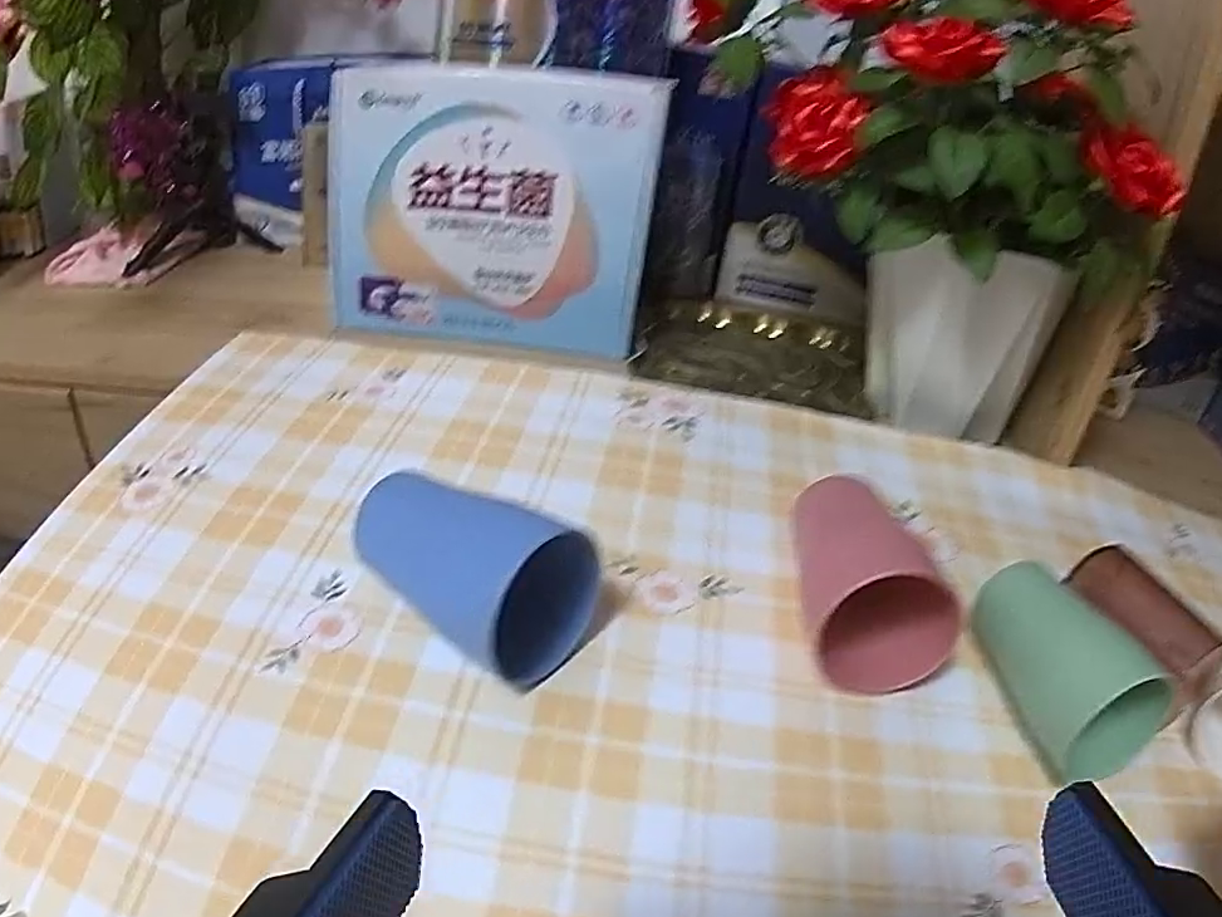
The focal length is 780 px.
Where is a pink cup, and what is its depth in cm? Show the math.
Location: (882, 616)
Edge pixels: (799, 496), (920, 682)
Size in the image = sqrt((920 - 799)**2 + (682 - 496)**2) = 222 px
True size ~ 11.5 cm
Distance from the camera = focal length * true size / size in the image = 780 * 11.5 / 222 = 40.4 cm
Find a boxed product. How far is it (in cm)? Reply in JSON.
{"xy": [484, 196], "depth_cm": 53.9}
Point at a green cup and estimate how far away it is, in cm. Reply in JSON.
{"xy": [1084, 690], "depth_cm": 31.2}
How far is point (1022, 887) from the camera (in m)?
0.293
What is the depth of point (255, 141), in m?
0.651
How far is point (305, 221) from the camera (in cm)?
67.3
